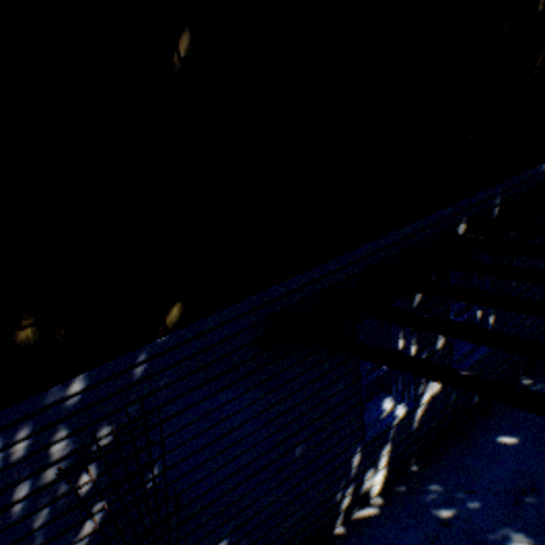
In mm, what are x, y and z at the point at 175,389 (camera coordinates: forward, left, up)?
(6171, 941, -1129)

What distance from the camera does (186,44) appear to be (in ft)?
18.6

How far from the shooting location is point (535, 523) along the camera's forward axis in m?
8.10

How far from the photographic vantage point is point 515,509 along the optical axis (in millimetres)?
8366

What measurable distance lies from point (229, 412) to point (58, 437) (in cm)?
189

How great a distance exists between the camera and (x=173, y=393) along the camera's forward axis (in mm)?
6161

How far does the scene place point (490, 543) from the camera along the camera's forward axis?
785 centimetres

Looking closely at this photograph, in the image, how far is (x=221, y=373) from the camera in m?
6.55

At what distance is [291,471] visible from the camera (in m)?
7.54

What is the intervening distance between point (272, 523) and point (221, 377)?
210 centimetres

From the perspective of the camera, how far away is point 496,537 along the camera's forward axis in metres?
7.94

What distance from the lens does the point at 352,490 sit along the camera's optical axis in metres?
8.46

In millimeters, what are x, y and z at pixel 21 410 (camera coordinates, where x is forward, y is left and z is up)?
(5105, 2014, -1110)

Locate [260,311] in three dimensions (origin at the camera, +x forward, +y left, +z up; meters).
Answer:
(6.80, 0.16, -0.42)
